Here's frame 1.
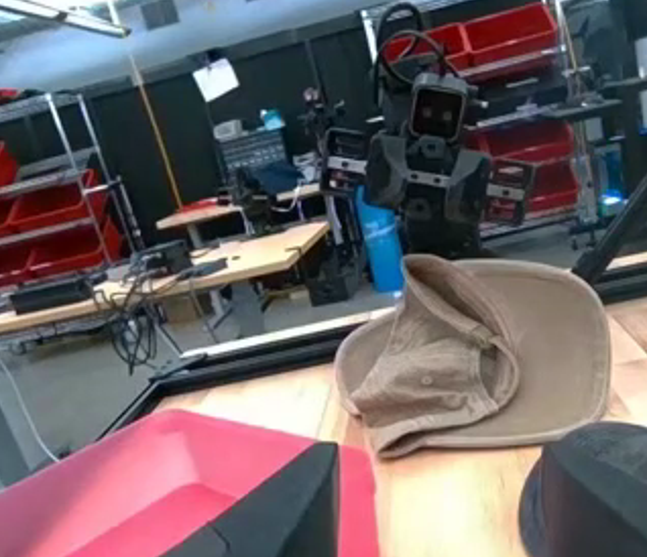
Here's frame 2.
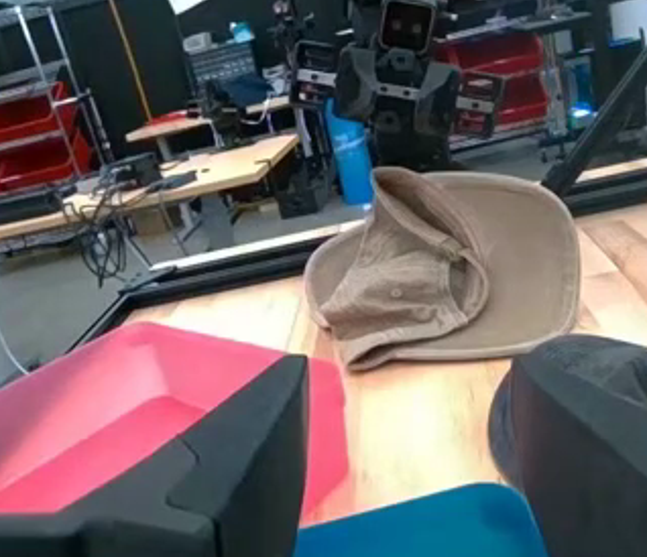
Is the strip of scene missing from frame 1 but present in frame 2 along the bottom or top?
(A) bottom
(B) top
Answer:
(A)
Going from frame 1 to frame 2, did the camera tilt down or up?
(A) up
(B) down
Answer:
(B)
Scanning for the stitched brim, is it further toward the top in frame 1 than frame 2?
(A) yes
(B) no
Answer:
(B)
